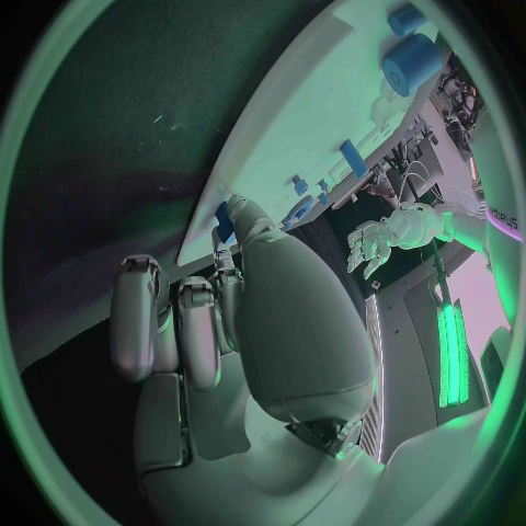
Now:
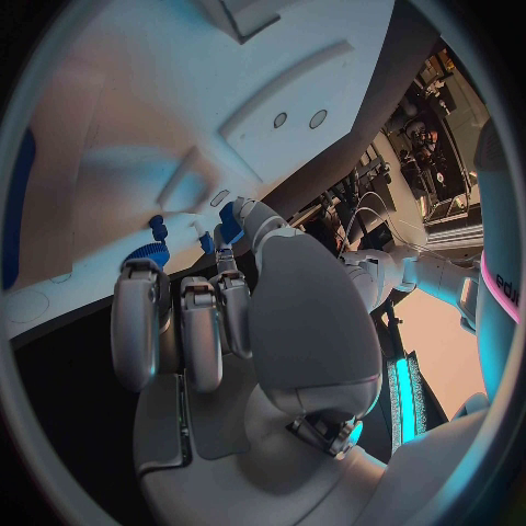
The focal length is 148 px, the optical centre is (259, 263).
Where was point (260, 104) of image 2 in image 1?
[371, 136]
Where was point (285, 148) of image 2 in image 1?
[371, 147]
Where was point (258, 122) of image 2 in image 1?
[369, 142]
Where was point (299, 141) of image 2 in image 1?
[377, 143]
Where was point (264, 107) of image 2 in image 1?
[372, 137]
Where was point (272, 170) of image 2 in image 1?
[363, 156]
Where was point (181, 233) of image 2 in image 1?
[318, 191]
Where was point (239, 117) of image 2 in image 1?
[364, 141]
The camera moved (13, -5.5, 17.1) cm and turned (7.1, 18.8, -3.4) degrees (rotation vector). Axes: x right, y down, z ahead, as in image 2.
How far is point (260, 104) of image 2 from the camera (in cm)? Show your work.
Match in image 1: (371, 136)
Lens distortion: too large to triangulate
Depth by eye: about 7.4 cm
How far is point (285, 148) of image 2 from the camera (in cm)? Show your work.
Match in image 1: (371, 147)
Lens distortion: too large to triangulate
Depth by eye: about 13.2 cm
